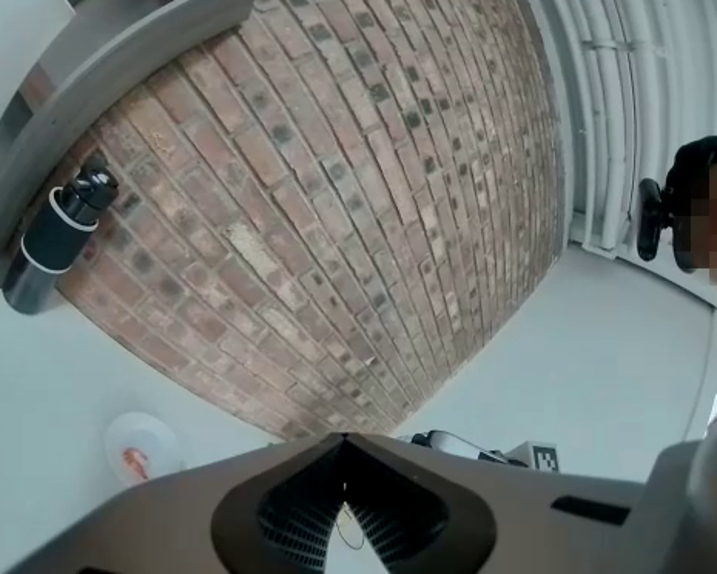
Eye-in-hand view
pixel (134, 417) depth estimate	24.9 cm
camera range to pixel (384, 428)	92.9 cm
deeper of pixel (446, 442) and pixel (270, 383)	pixel (270, 383)
